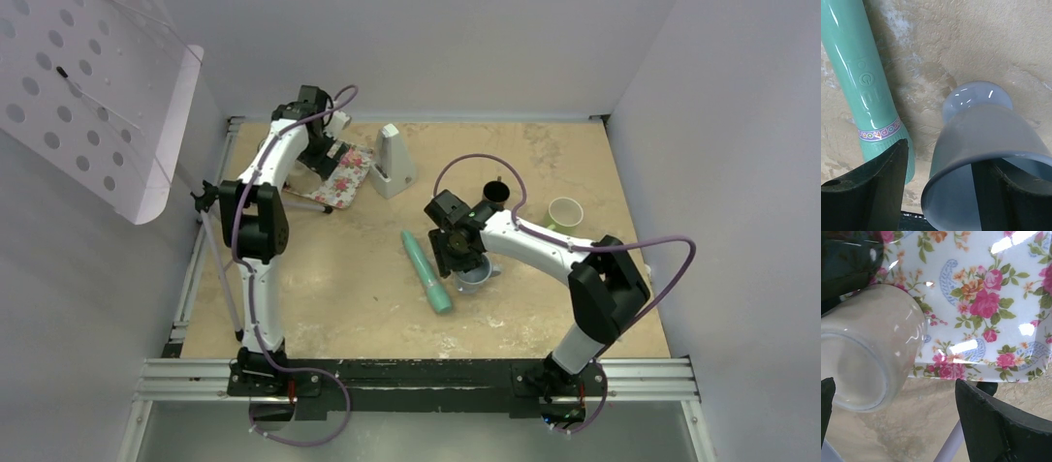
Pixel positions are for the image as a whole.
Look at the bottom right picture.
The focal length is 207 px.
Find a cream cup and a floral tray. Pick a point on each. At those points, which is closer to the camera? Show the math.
Cream cup: pixel (862, 356), depth ≈ 13.6 cm
Floral tray: pixel (997, 303), depth ≈ 17.9 cm
Compare the depths: 13.6 < 17.9
Closer to the camera: cream cup
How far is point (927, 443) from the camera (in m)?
0.299
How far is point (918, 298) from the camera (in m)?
0.196
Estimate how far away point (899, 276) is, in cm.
19.0
